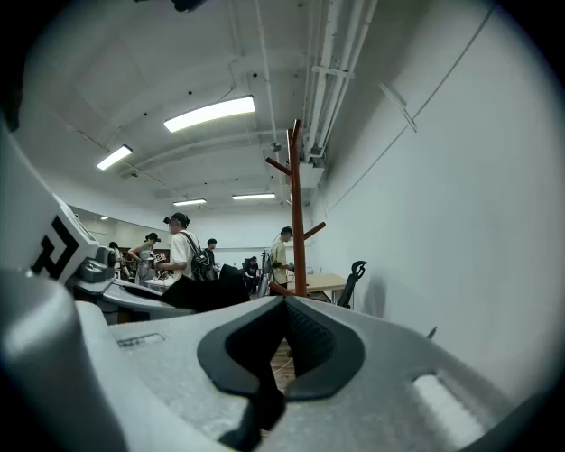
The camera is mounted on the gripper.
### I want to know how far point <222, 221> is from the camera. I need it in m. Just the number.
4.91

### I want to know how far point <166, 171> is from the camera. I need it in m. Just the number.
3.00

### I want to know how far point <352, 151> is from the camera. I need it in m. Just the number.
1.78

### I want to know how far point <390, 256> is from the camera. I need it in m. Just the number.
1.11

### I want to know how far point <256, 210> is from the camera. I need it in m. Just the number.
5.08

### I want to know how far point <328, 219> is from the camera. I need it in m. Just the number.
3.12

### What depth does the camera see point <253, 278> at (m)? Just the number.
3.74

